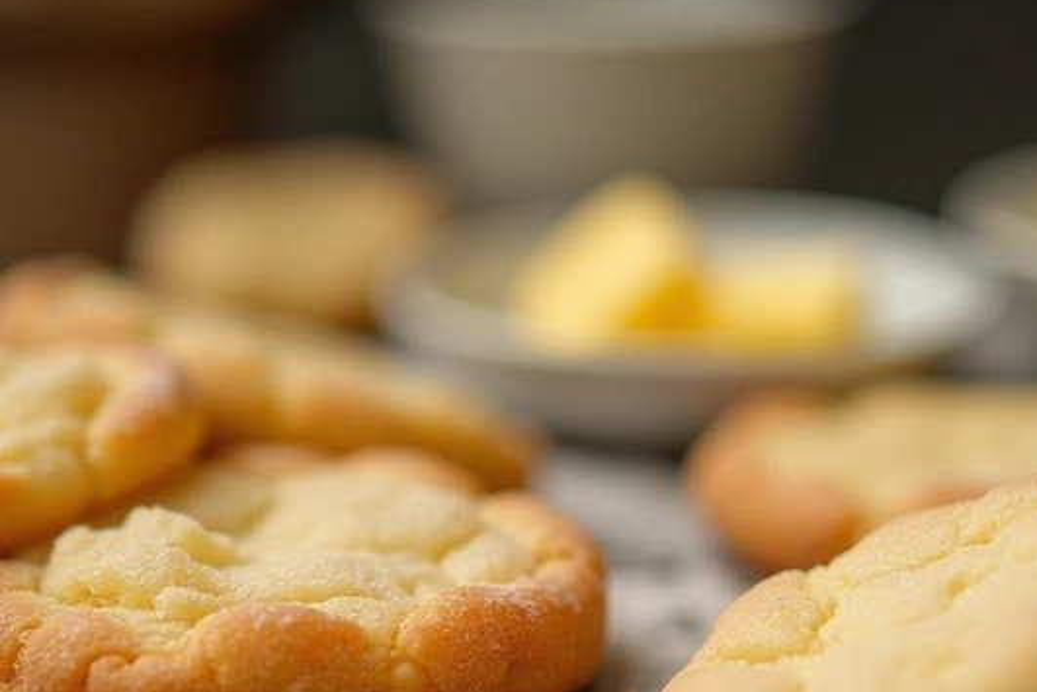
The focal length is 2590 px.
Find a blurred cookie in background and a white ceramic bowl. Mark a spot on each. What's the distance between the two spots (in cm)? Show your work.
Blurred cookie in background: pixel (288, 223), depth: about 54.1 cm
White ceramic bowl: pixel (684, 384), depth: about 44.3 cm
Difference across the image: about 8.8 cm
Depth difference = 54.1 - 44.3 = 9.8 cm
Total distance = sqrt(difference across the image^2 + depth difference^2) = sqrt(8.8^2 + 9.8^2) = 13.2 cm
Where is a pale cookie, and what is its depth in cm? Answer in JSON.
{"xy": [932, 681], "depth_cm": 30.6}
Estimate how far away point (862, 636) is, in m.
0.318
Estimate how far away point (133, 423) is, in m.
0.352
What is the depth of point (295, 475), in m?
0.370
